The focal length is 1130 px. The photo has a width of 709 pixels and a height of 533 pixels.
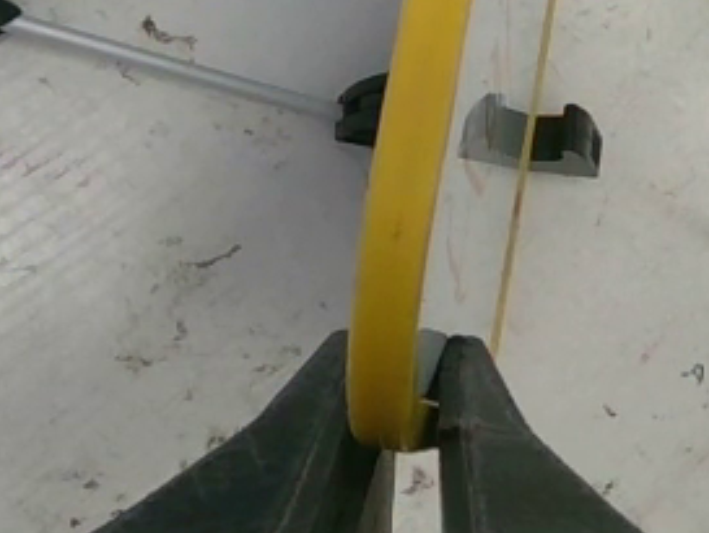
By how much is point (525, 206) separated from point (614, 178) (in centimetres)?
3.1

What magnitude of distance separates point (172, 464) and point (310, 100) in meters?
0.102

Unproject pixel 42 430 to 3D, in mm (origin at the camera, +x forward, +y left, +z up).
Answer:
(284, 75, -40)

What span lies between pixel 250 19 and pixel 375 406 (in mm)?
219

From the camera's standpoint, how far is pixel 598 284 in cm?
33.1

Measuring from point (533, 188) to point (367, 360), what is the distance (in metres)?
0.236

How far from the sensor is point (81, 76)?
11.44 inches

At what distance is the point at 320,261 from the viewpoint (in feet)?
1.005

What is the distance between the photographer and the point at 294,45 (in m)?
0.307

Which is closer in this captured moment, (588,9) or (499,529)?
(499,529)

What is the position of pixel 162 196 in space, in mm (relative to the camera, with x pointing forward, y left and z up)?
(295, 49, 18)

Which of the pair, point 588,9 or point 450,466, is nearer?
point 450,466

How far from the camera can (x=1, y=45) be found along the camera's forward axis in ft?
0.936

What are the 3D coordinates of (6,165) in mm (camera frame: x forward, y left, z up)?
(284, 85, 25)

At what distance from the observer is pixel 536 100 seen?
323 millimetres

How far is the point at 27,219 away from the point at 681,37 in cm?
20.2

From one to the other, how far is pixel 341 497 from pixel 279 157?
0.696 ft

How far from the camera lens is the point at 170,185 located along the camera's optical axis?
0.296 m

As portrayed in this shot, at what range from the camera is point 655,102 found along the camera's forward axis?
0.340 meters

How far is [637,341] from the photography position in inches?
13.14
